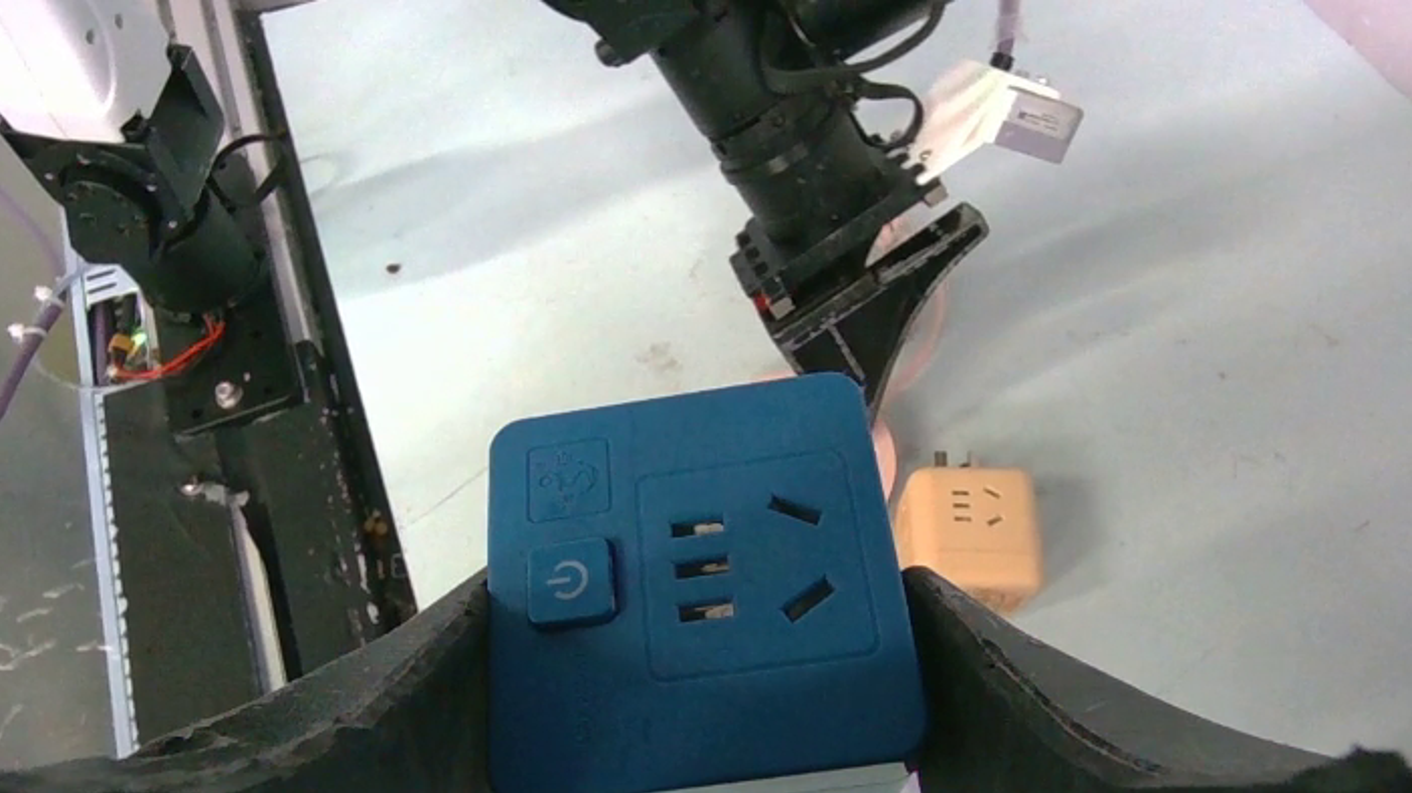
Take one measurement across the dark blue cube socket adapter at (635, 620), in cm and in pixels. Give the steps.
Actual size ≈ 5.7 cm
Endpoints: (489, 642), (900, 583)
Size in pixels = √((900 − 489)² + (642 − 583)²) = 415 px
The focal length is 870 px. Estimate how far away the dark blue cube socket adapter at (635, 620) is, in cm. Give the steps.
Distance = focal length × actual size ÷ size in pixels = 870 × 5.7 ÷ 415 = 11.9 cm
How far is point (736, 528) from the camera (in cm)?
12.2
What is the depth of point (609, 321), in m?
0.505
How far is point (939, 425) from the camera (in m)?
0.473
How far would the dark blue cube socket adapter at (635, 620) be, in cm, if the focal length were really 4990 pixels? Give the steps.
Distance = focal length × actual size ÷ size in pixels = 4990 × 5.7 ÷ 415 = 68.5 cm
